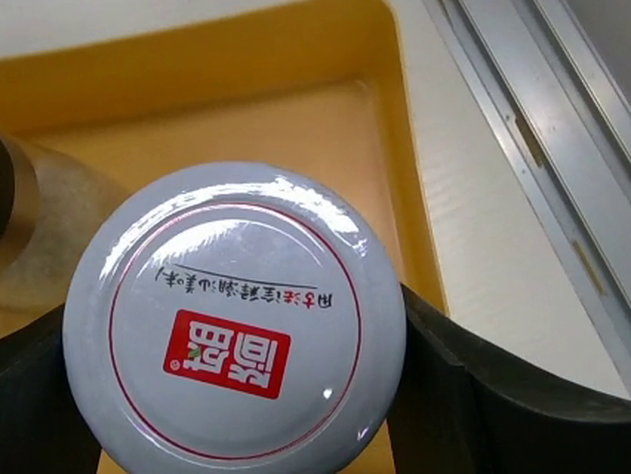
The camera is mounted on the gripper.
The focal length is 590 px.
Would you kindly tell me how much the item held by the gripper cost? Sorry, I can't tell from the photo.
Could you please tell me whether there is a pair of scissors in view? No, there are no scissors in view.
The white-lidded jar near (234, 332) or point (566, 36): which one is nearer the camera? white-lidded jar near (234, 332)
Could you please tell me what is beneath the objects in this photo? There is a yellow-orange tray with raised edges, resting on a pale surface.
How far is point (566, 36) located from the white-lidded jar near (234, 332)? (in millimetres) Leave out the unit. 234
